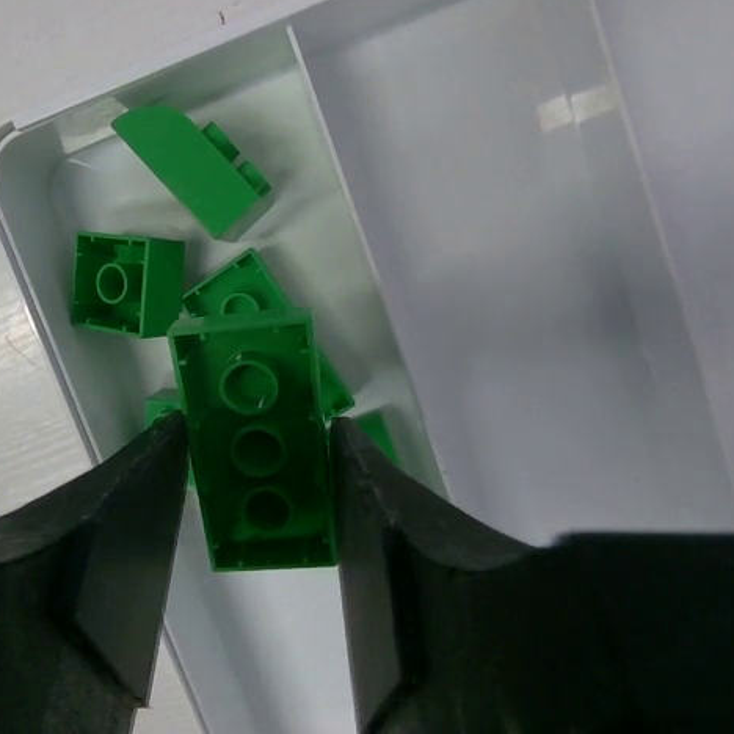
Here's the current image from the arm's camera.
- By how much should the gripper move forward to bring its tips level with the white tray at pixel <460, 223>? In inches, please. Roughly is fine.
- Approximately 3 inches.
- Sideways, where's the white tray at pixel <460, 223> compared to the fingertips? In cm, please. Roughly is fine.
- I'd say 7 centimeters right.
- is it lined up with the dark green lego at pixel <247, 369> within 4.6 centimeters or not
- Yes.
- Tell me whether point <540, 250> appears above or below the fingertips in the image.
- Point <540, 250> appears above the fingertips in the image.
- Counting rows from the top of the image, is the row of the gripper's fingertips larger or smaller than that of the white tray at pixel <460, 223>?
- The row number is larger for the gripper's fingertips.
